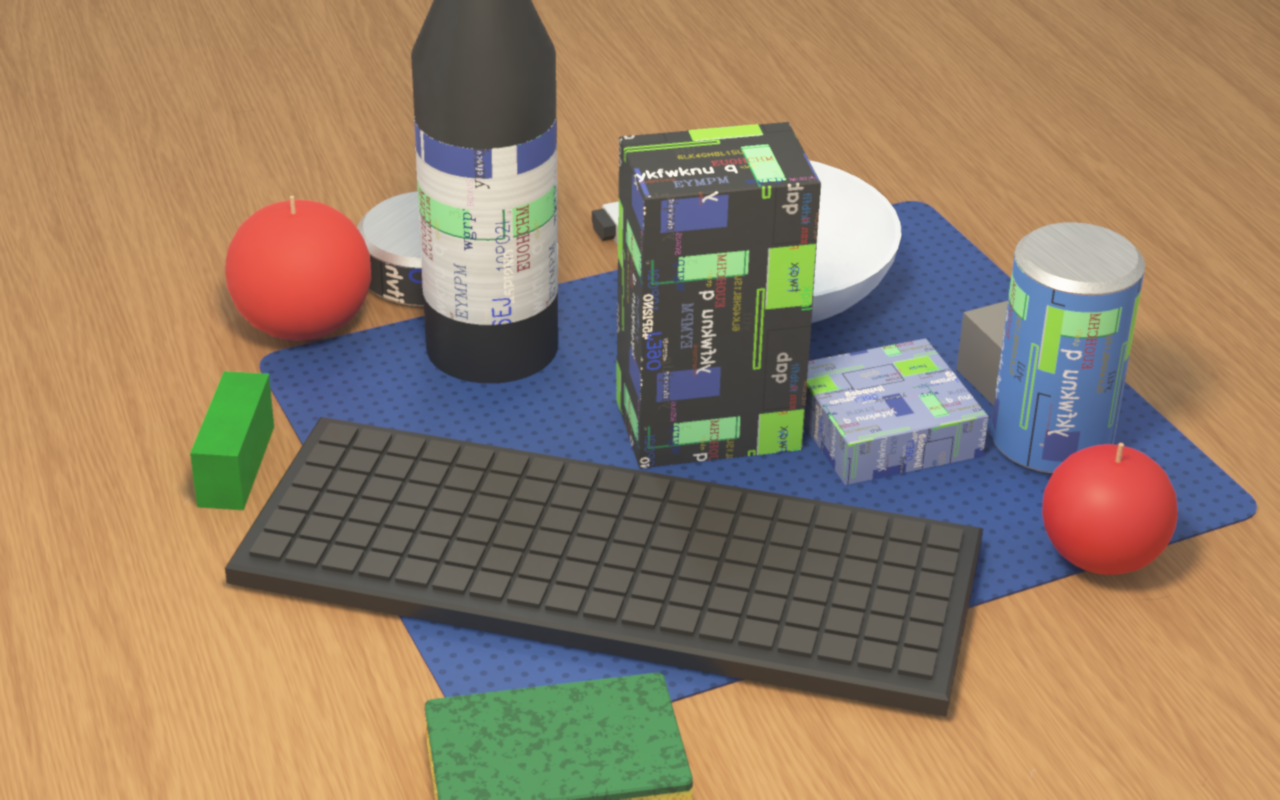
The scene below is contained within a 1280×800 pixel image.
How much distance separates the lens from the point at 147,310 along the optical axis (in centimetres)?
128.7

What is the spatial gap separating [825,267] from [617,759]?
1.476 feet

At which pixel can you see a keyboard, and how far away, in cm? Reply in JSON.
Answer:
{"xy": [620, 563], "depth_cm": 107.9}

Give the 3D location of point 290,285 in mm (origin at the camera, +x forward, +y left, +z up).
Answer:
(1212, 193, 63)

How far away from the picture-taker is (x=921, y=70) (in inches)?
60.99

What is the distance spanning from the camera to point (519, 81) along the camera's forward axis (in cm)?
112.5

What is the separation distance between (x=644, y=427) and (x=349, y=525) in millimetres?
164

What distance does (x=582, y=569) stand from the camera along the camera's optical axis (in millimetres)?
1074

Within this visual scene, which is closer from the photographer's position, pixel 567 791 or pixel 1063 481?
pixel 567 791

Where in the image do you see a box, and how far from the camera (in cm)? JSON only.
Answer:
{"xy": [891, 412], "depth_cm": 116.5}

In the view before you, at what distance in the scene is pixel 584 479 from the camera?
1.13m

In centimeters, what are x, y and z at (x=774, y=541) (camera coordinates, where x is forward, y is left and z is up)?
(109.4, -6.7, -7.1)

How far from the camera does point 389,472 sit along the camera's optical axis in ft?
3.72

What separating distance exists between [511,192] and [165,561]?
0.862 ft

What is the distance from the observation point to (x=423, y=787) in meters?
0.98

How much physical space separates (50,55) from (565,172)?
0.40 m

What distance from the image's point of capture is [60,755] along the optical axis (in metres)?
0.99

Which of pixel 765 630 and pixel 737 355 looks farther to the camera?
pixel 737 355

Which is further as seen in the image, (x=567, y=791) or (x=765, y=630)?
(x=765, y=630)
